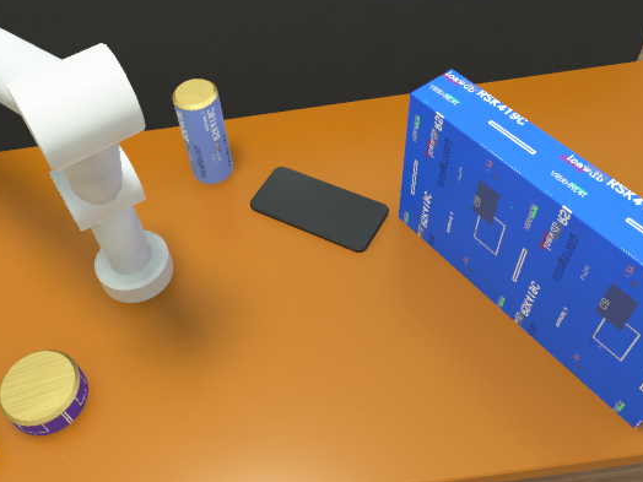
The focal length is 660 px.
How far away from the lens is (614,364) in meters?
0.62

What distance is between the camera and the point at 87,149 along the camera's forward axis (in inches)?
17.69

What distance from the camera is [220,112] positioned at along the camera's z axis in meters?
0.78

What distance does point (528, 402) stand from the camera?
665mm

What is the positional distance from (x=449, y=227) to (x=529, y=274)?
10.7 centimetres

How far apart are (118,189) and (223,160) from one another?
0.748ft

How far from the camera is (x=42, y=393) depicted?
0.65 metres

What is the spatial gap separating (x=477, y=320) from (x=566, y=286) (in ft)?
0.41

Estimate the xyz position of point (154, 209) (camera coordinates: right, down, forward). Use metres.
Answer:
(-0.214, -0.041, 0.835)

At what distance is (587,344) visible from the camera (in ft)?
2.09

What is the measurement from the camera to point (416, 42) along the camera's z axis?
1.21 metres

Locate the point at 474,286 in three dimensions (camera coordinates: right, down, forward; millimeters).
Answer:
(169, 51, 750)

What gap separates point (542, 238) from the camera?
1.999 ft
